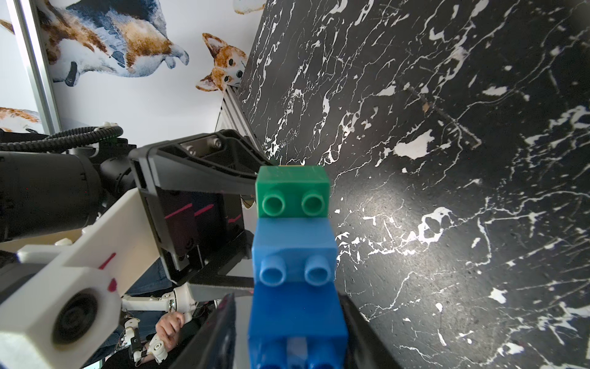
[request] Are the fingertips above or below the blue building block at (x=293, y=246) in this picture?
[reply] below
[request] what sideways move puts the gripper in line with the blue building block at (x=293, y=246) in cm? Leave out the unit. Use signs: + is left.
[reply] -0.2
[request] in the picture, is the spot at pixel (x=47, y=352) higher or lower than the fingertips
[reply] lower
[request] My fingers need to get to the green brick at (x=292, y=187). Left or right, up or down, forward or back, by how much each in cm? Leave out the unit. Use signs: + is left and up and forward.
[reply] (-0.1, +5.0, +1.3)
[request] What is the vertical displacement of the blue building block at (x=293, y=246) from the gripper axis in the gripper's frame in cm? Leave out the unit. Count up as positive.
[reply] +3.7
